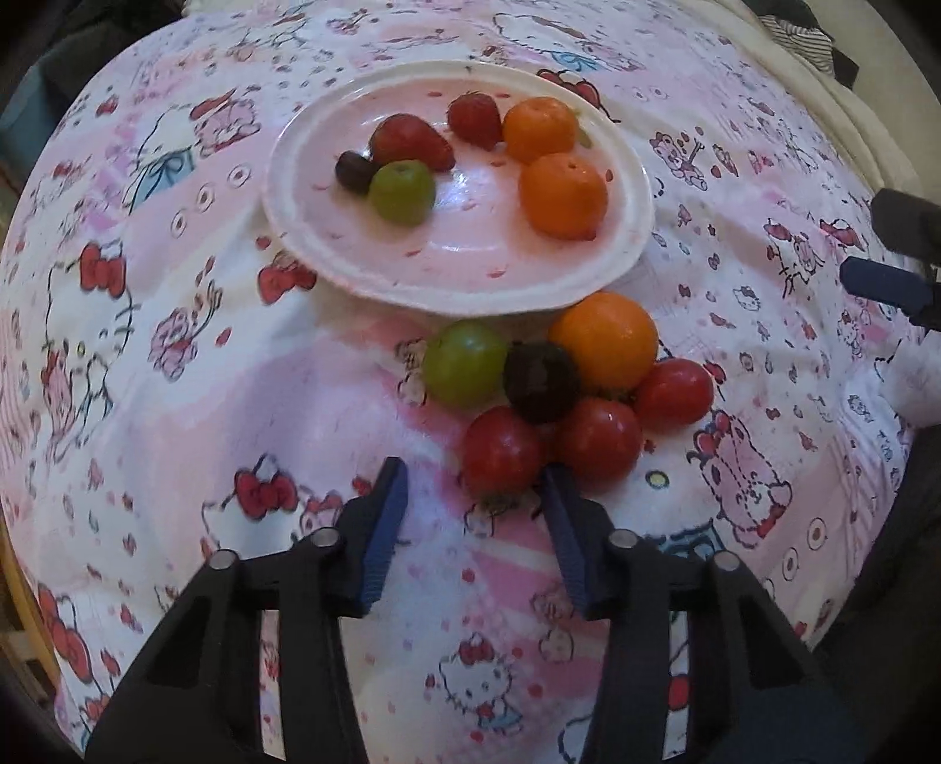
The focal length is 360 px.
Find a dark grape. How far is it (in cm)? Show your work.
Position in the image: (541, 382)
Opposite edges: (541, 341), (543, 423)
Span in the image = sqrt((543 - 541)^2 + (423 - 341)^2) = 82 px
Real span ≈ 2.7 cm
Distance = focal length * real span / span in the image = 360 * 2.7 / 82 = 11.9 cm
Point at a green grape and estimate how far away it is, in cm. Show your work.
Position in the image: (464, 365)
Opposite edges: (458, 408), (472, 320)
Span in the image = sqrt((472 - 458)^2 + (408 - 320)^2) = 89 px
Real span ≈ 3.0 cm
Distance = focal length * real span / span in the image = 360 * 3.0 / 89 = 12.1 cm
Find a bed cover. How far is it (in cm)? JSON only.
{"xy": [176, 282], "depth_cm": 13.4}
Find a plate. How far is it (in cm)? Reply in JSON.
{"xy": [637, 195], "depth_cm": 15.8}
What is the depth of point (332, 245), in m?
0.137
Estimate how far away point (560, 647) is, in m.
0.088
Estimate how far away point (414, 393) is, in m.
0.135
